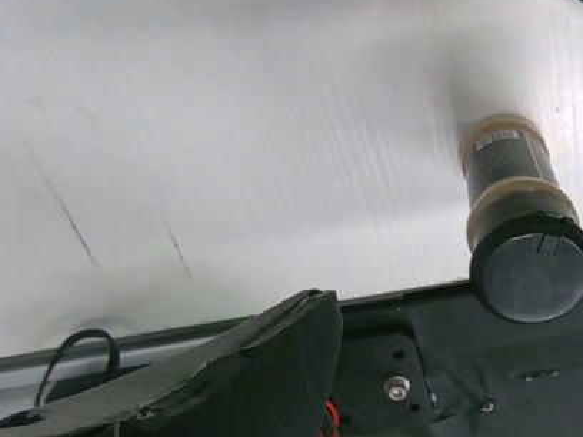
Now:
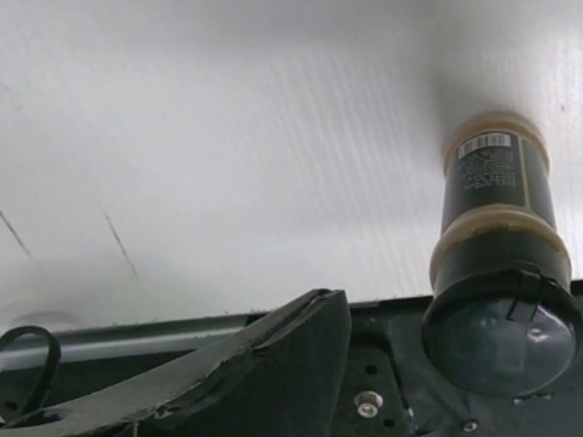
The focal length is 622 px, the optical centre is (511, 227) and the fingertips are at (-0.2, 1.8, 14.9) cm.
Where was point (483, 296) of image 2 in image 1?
[517, 235]
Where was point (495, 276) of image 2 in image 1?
[524, 220]
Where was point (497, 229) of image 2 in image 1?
[520, 190]
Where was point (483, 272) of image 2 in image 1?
[515, 216]
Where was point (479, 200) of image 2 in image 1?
[501, 175]
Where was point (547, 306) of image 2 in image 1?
[568, 237]
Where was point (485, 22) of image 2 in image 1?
[491, 40]
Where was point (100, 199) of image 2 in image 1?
[163, 209]
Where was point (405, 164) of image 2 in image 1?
[427, 164]
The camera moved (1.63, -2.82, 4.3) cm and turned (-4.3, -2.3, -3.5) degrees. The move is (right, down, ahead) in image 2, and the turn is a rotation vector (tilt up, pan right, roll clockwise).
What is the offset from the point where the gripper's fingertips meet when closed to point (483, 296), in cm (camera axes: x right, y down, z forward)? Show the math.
In image 1: (517, 235)
Lens distortion: small
Without the rotation = (517, 235) rotated by (4.3, 2.3, 3.5) degrees = (543, 189)
Parallax in y = 189 − 296 = -107 px
Pixels from centre = 189 − 227 = -38 px
Depth = (focal length × move down − pixels from centre × move ahead) / parallax = (622 × (-2.82) − (-38) × 4.3) / (-107) = (-1754.04 − (-163.4)) / (-107) = -1590.64 / (-107) = 14.9 cm
Right of the camera = (x − centre x) × depth / focal length = (483 − 511) × 14.9 / 622 = -0.7 cm
Down from the camera = (y − centre y) × depth / focal length = (296 − 227) × 14.9 / 622 = 1.7 cm
Offset = (right, down, depth) − fingertips = (-0.7, 1.7, 14.9) − (-0.2, 1.8, 14.9) = (-0.5, -0.1, 0.0) cm
Would closing now pinch that exact spot? yes
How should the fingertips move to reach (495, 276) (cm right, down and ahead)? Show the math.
In image 1: (524, 220)
Lens distortion: small
Without the rotation = (524, 220) rotated by (4.3, 2.3, 3.5) degrees = (551, 175)
Parallax in y = 175 − 276 = -101 px
Pixels from centre = 175 − 227 = -52 px
Depth = (focal length × move down − pixels from centre × move ahead) / parallax = (622 × (-2.82) − (-52) × 4.3) / (-101) = (-1754.04 − (-223.6)) / (-101) = -1530.44 / (-101) = 15.2 cm
Right of the camera = (x − centre x) × depth / focal length = (495 − 511) × 15.2 / 622 = -0.4 cm
Down from the camera = (y − centre y) × depth / focal length = (276 − 227) × 15.2 / 622 = 1.2 cm
Offset = (right, down, depth) − fingertips = (-0.4, 1.2, 15.2) − (-0.2, 1.8, 14.9) = (-0.2, -0.6, 0.3) cm
Would closing now pinch that exact spot? maybe
